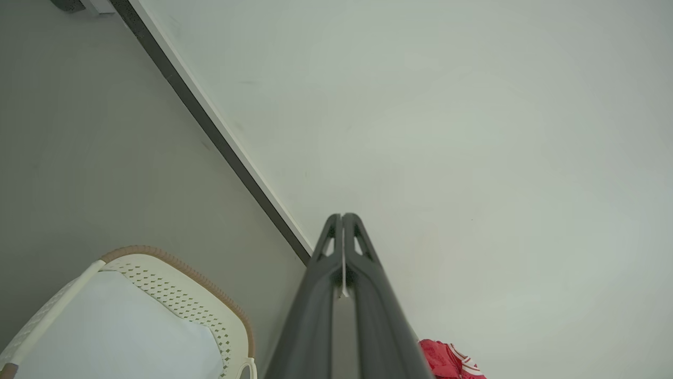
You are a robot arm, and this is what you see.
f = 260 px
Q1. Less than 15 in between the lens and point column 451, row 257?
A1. no

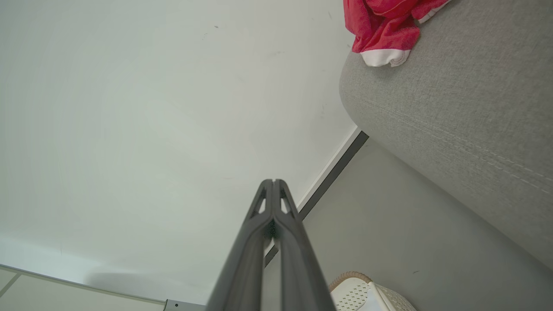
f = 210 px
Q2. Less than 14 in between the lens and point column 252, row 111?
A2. no

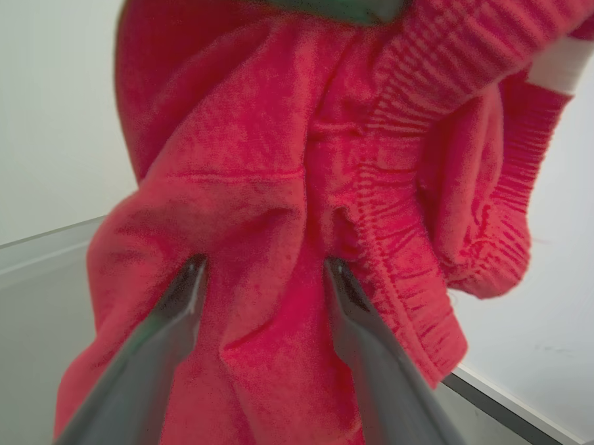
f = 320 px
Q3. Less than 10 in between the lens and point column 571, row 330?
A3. no

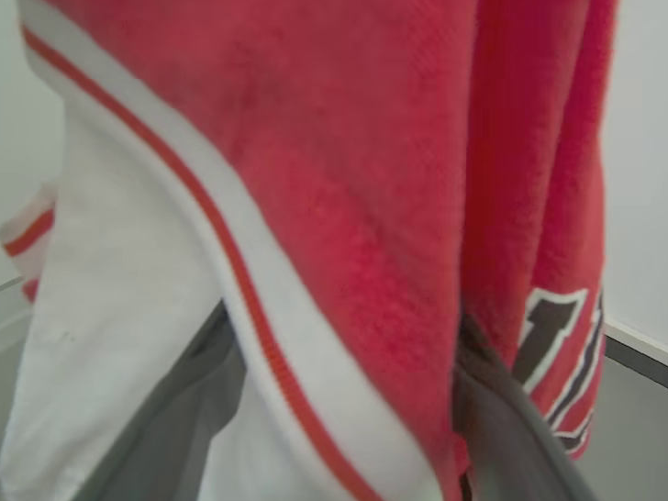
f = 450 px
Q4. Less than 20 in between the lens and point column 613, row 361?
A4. no

